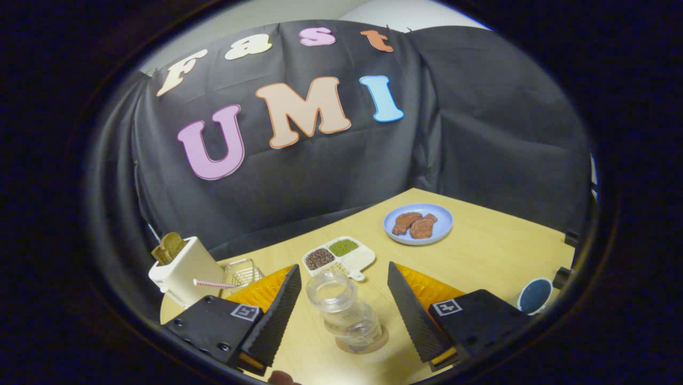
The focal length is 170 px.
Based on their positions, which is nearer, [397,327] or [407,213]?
[397,327]

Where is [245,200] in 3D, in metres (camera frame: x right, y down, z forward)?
(-0.369, 0.004, 0.568)

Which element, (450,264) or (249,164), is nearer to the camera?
(450,264)

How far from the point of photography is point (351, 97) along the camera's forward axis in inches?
24.56

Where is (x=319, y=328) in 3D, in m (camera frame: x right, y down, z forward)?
(-0.046, 0.246, 0.211)

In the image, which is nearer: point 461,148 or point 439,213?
point 439,213

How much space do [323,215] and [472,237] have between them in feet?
1.798

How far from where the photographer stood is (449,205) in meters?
0.536

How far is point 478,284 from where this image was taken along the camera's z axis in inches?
8.83

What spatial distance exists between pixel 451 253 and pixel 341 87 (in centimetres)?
77.7

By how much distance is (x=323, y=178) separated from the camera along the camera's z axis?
667mm

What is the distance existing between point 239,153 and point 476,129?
111.6cm

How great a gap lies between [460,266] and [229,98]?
91.5 cm

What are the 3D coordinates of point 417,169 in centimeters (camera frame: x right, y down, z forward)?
(38.0, -17.9, 86.8)

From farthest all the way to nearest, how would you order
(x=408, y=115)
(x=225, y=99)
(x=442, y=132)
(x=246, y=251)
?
(x=442, y=132)
(x=408, y=115)
(x=246, y=251)
(x=225, y=99)

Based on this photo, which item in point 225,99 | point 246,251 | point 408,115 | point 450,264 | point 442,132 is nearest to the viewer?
point 450,264

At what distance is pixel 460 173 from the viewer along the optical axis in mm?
863

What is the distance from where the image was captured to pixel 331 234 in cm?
48.7

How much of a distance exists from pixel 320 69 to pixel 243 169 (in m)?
0.571

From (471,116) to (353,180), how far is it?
78.4cm

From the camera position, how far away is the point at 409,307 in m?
0.084

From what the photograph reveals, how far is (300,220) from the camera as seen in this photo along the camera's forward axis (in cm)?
67.5

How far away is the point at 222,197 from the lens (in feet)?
1.720
